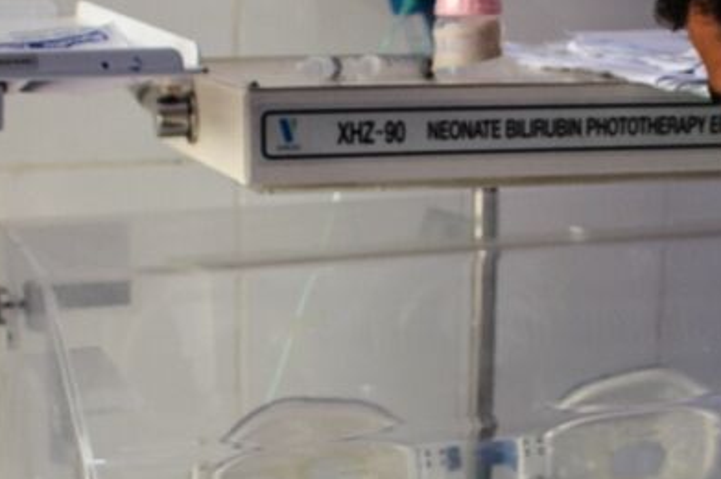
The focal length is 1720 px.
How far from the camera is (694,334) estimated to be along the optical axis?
1.85 metres

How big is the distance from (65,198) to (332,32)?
1.23ft

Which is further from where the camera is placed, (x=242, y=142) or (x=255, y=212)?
(x=255, y=212)

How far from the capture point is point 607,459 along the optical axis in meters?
1.66

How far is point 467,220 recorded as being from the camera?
209 cm

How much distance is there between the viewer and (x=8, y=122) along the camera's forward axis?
6.51 feet

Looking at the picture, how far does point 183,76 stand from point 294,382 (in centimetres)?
44

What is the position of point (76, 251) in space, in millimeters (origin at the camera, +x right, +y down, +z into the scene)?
(-292, 13, 1819)

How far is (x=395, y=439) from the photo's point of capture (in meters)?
1.59

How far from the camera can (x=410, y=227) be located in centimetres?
204

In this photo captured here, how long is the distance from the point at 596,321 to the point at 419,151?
1.73 feet

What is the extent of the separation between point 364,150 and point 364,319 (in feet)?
1.46

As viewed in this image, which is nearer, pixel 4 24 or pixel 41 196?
pixel 4 24

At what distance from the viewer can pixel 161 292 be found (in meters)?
1.83

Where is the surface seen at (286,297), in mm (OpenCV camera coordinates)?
(-79, 63, 1867)

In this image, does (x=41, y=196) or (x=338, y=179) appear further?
(x=41, y=196)

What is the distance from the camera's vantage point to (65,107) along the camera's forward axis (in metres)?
2.00

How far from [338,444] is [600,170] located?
348 millimetres

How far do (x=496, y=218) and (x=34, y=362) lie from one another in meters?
0.62

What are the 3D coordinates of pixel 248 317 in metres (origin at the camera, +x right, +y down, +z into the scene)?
(-0.12, 0.08, 1.84)

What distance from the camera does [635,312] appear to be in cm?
190
